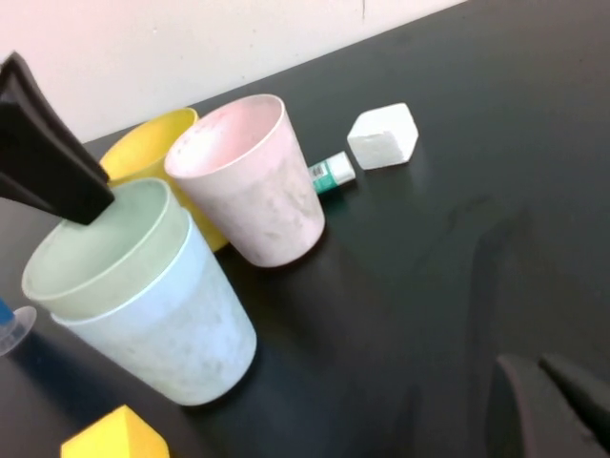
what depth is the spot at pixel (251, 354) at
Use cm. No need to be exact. 33 centimeters
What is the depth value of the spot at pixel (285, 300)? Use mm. 357 millimeters
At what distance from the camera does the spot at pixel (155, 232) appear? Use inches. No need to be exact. 10 inches
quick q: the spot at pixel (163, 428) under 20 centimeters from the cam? no
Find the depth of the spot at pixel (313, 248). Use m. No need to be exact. 0.38 meters
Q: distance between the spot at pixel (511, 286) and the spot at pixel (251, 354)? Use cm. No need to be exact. 15 centimeters
